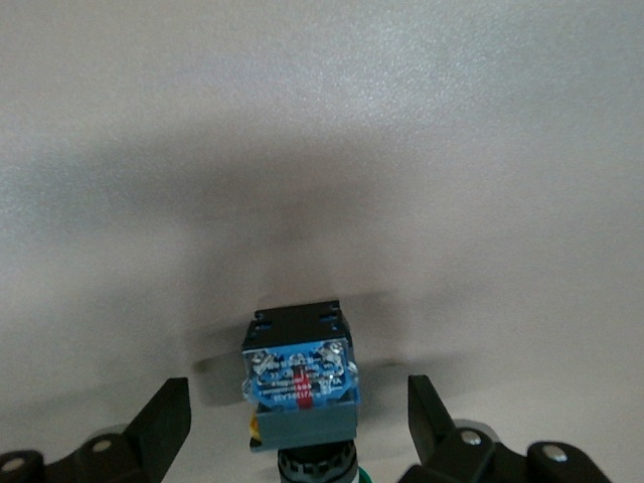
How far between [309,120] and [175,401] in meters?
0.108

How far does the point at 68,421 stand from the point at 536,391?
0.195 metres

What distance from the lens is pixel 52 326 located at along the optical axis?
0.482 feet

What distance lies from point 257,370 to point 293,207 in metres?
0.056

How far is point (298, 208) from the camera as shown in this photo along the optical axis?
138mm

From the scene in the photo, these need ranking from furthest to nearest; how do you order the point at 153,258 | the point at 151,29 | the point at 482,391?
the point at 482,391
the point at 153,258
the point at 151,29

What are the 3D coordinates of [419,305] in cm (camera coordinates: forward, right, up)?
(15.0, 3.6, -2.4)

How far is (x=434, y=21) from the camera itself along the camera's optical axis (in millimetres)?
123

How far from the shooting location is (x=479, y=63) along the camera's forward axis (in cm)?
12.7

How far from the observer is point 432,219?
0.461ft

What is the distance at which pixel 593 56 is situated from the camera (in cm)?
12.7

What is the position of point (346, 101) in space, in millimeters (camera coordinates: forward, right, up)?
(128, 7, 47)

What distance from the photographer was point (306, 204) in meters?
0.137

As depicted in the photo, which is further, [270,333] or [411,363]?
[411,363]

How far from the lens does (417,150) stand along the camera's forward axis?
5.26 inches

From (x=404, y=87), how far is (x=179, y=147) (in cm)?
7.7

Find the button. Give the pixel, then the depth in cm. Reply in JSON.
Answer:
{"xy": [300, 378], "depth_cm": 12.4}

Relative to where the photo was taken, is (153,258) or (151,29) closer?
(151,29)
